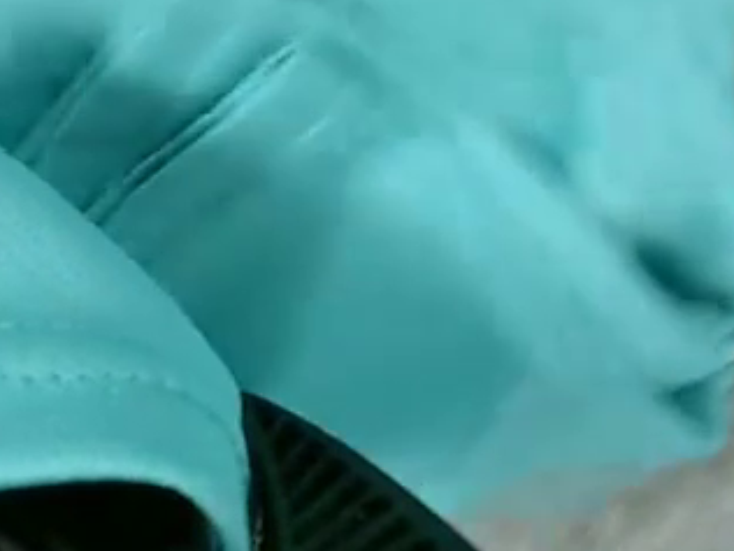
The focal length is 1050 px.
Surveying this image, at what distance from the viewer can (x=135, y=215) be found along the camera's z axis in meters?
0.172

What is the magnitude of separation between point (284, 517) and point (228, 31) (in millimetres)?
87

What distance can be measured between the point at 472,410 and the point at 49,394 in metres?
0.091

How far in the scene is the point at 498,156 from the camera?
0.179 m

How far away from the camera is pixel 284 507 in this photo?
11.3cm

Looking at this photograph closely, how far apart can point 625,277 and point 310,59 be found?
65mm

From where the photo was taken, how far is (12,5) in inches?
6.40

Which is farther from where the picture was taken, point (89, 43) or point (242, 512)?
point (89, 43)

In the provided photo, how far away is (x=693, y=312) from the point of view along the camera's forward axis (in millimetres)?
189

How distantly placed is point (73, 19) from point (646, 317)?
4.25 inches

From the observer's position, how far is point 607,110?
0.181 m

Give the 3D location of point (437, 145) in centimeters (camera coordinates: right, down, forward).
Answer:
(1.2, -2.2, 17.8)

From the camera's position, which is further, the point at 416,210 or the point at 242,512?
the point at 416,210

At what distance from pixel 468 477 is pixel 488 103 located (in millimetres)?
65

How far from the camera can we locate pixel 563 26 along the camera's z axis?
0.585 feet

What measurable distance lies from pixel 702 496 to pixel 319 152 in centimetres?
9.6

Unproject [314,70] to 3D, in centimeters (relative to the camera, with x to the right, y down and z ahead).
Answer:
(-0.8, -3.3, 17.1)

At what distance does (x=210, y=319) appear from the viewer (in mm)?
173

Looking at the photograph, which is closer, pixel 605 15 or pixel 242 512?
pixel 242 512

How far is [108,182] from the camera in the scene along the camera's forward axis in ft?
0.562

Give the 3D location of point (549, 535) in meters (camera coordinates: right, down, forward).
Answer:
(0.033, 0.047, 0.198)
